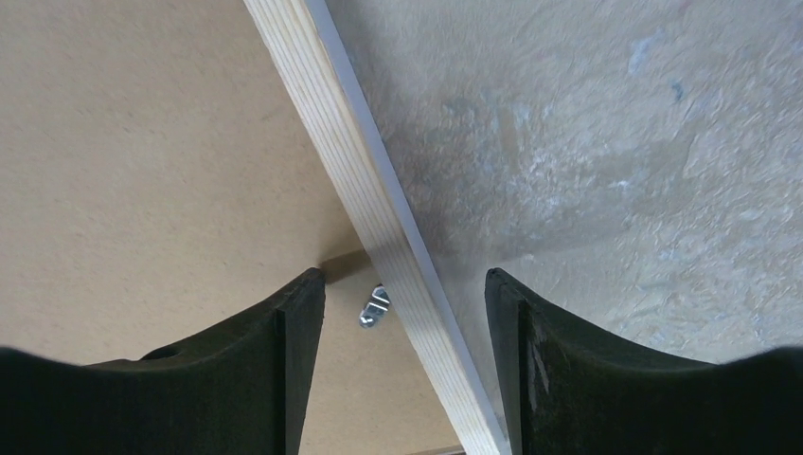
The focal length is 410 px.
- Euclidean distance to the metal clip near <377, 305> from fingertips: 21 mm.
